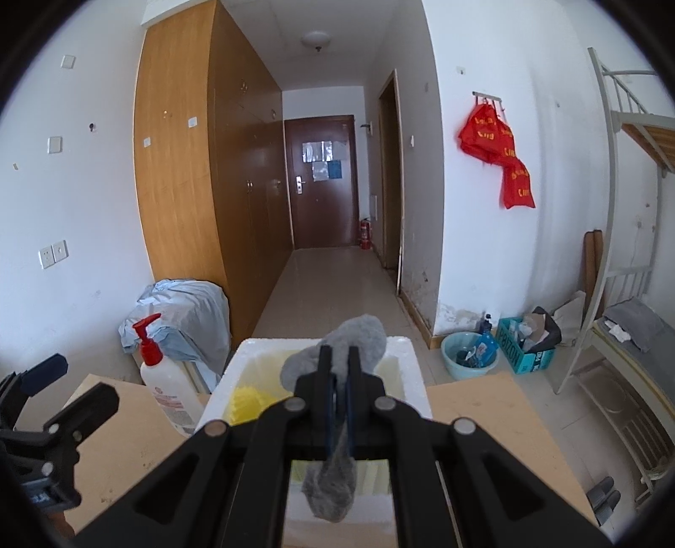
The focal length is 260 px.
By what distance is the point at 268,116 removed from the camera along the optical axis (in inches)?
91.56

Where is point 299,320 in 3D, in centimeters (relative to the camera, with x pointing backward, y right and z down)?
(-203.3, -31.3, 26.5)

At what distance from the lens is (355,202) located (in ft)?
11.921

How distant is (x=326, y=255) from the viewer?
3.540 metres

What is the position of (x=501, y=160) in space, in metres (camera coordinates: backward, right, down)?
(-1.016, 0.839, -0.651)

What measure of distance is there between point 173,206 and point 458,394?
1607 mm

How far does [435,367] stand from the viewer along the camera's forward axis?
4.659ft

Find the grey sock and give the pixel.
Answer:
(338,476)

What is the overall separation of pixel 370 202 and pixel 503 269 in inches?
94.67

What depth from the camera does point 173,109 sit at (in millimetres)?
1004

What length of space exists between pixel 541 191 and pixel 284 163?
3189mm

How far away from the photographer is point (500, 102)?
945mm

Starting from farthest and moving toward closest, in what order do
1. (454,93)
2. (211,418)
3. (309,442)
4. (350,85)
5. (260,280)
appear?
(350,85), (260,280), (454,93), (211,418), (309,442)

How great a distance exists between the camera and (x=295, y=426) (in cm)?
7.2

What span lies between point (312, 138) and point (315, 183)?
68.1 centimetres

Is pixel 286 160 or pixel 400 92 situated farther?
pixel 286 160

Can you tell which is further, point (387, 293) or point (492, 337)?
point (387, 293)

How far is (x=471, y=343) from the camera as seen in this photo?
4.619 ft
